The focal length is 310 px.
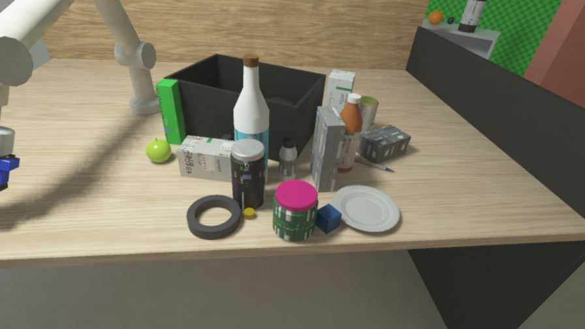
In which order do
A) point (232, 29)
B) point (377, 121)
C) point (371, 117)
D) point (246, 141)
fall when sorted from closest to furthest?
point (246, 141) < point (371, 117) < point (377, 121) < point (232, 29)

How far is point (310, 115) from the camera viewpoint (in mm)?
866

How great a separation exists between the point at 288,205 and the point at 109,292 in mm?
1134

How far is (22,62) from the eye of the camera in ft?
1.683

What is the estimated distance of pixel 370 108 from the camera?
0.889 meters

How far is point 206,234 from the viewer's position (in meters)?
0.591

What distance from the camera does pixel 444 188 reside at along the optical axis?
2.588 ft

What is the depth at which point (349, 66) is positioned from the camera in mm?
1526

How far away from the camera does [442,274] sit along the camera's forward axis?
127.4 centimetres

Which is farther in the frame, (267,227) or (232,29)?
(232,29)

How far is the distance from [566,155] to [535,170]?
0.305 ft

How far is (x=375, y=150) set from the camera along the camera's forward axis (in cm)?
83.3

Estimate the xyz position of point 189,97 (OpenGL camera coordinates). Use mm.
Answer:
(-275, 179, -821)

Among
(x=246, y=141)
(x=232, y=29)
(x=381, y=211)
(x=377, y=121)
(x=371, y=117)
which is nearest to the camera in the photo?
(x=246, y=141)

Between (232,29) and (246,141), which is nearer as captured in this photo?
(246,141)

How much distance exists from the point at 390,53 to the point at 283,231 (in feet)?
4.077

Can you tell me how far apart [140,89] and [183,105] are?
0.731 ft

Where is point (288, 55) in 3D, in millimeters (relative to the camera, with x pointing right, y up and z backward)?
(-20, 520, -1457)

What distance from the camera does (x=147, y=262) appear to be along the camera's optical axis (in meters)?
1.401

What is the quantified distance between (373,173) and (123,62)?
793 mm

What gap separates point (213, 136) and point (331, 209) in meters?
0.415

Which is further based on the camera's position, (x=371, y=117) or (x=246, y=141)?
(x=371, y=117)

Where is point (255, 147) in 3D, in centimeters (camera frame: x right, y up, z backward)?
(-7.4, 3.5, -61.4)
